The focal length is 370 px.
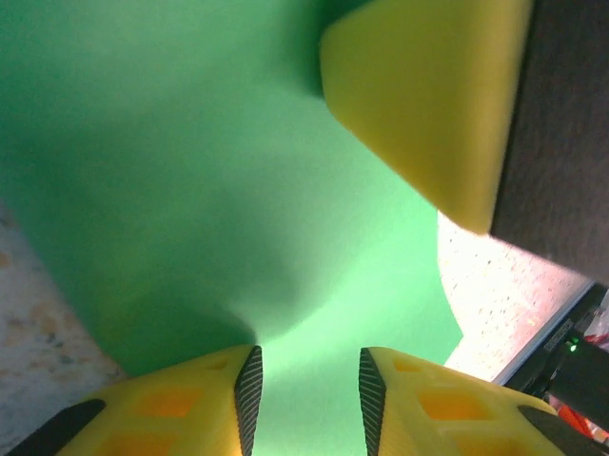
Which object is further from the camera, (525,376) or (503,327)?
(525,376)

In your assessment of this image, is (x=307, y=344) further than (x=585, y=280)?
No

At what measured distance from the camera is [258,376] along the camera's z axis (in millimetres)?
91

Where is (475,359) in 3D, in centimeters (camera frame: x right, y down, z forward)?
(10.2, 7.9, 21.9)

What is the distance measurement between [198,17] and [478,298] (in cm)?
17.2

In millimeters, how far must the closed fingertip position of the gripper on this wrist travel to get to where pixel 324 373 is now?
28

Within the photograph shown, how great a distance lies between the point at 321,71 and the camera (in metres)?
0.068

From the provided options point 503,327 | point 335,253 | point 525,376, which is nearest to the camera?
point 335,253

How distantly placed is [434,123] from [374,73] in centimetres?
1.4

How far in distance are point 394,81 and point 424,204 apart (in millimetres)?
68

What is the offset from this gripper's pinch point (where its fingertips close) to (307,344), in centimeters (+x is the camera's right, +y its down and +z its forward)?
(0.0, -0.1, 1.2)

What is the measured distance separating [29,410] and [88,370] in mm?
10

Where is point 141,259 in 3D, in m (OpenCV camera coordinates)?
(-0.028, 0.006, 0.064)

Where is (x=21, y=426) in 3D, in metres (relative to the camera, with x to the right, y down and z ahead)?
(-0.048, 0.034, 0.063)

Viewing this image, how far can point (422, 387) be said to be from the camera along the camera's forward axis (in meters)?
0.068

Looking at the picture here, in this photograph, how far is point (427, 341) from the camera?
16.1cm

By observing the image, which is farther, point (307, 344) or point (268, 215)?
point (307, 344)

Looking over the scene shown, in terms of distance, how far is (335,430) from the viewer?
5.55 inches

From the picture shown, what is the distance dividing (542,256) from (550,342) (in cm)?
35.8

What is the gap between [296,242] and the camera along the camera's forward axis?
85 millimetres

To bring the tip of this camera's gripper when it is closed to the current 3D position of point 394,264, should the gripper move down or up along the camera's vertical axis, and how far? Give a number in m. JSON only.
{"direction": "up", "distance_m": 0.023}

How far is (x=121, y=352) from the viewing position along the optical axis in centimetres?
6.9

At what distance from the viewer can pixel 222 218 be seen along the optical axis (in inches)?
2.78

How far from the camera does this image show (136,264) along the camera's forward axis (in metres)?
0.064

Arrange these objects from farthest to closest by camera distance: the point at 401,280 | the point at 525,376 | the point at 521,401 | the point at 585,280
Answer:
the point at 585,280 → the point at 525,376 → the point at 401,280 → the point at 521,401

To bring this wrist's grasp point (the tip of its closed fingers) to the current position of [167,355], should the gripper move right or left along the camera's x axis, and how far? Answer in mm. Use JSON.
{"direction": "left", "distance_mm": 30}

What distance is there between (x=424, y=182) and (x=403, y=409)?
3.8 cm
